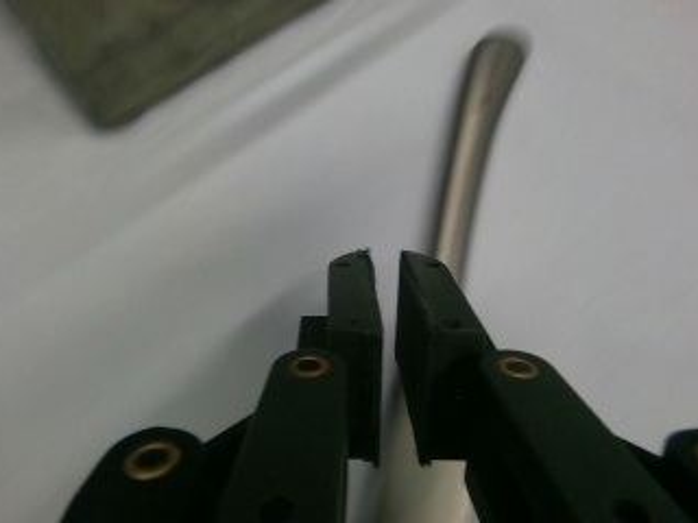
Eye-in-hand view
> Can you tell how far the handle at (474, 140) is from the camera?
0.150 metres
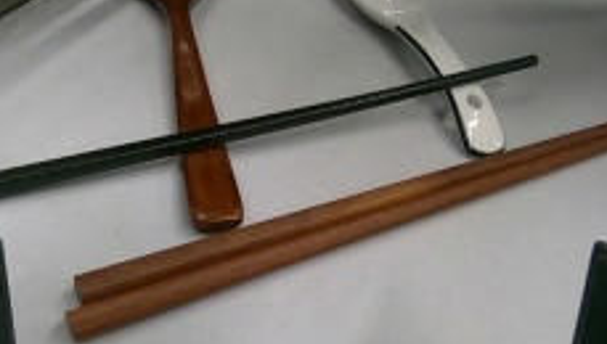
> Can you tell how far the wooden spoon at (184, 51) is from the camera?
0.211 metres
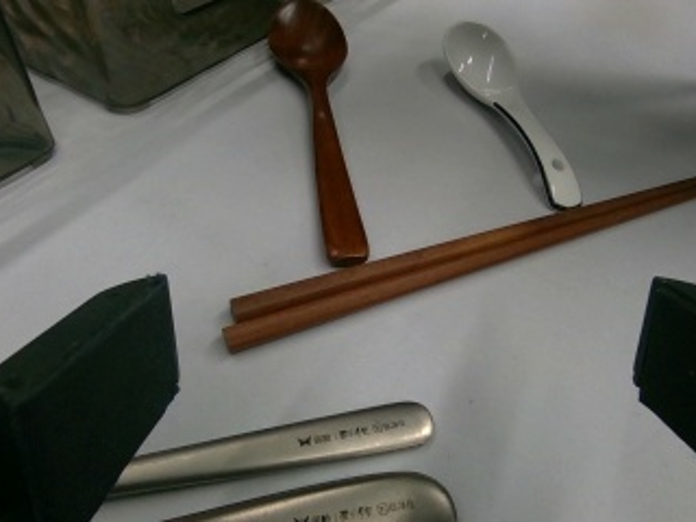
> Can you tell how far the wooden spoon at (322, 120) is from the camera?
0.211 metres
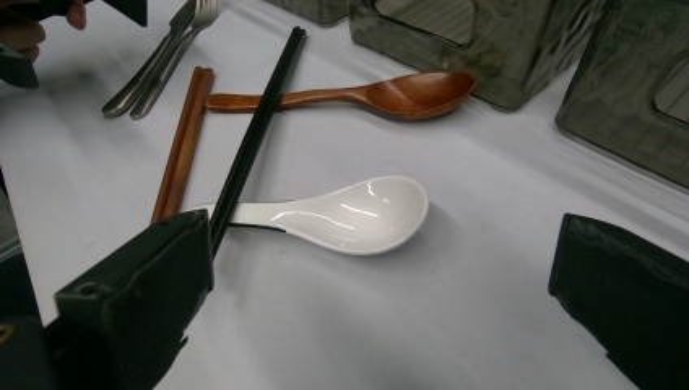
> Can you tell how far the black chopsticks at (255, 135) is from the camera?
0.215 metres
